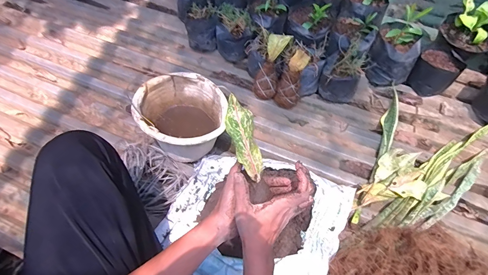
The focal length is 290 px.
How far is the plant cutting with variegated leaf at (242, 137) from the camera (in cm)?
45.0
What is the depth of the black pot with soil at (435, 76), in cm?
99.1
